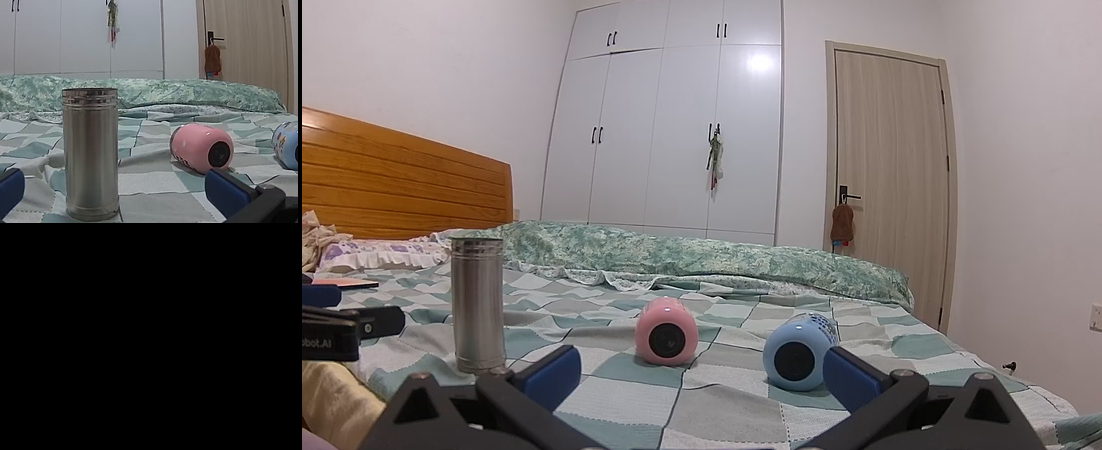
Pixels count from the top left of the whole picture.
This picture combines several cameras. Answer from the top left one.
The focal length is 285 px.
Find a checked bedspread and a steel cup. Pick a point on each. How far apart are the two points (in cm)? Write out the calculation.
Checked bedspread: pixel (156, 200), depth ≈ 34.6 cm
Steel cup: pixel (90, 153), depth ≈ 29.7 cm
Gap in the image plane ≈ 10.7 cm
Depth gap = 34.6 - 29.7 = 4.9 cm
Total distance = √(gap in the image plane² + depth gap²) = √(10.7² + 4.9²) = 11.8 cm
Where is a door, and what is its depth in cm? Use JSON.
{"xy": [243, 7], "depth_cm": 229.0}
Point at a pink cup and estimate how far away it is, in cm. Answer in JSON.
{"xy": [201, 148], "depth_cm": 44.8}
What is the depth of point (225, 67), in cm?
232.3
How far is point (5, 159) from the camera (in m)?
0.55
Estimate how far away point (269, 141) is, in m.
0.61
